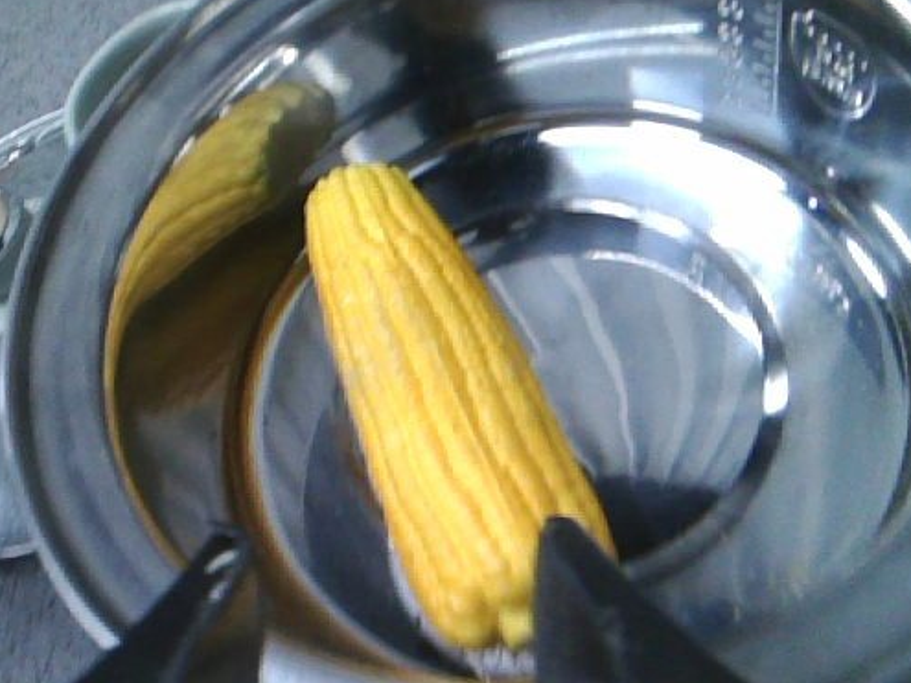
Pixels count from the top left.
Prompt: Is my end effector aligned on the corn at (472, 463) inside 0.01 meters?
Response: nope

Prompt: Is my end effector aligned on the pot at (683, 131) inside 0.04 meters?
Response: nope

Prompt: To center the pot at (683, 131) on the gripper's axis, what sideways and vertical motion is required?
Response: right 0.089 meters / up 0.035 meters

